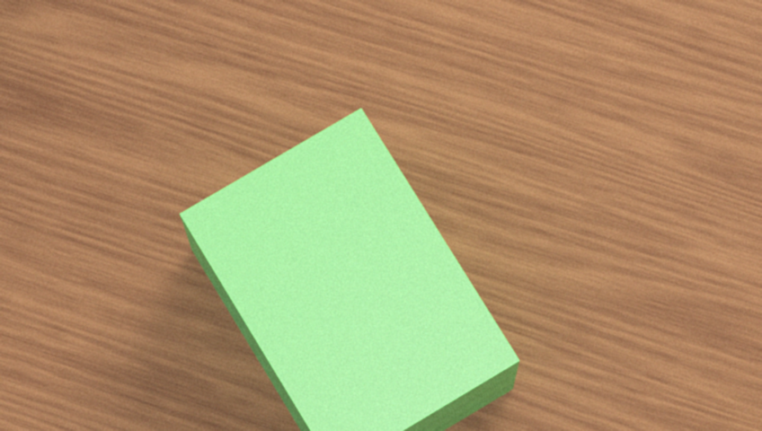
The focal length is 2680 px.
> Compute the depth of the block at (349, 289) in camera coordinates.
~64.6 cm
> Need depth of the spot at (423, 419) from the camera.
~64.1 cm
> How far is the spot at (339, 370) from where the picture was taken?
~64.2 cm
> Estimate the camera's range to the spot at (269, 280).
~64.7 cm
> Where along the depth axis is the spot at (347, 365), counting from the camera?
~64.2 cm
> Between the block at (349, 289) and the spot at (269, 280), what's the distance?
~2.0 cm
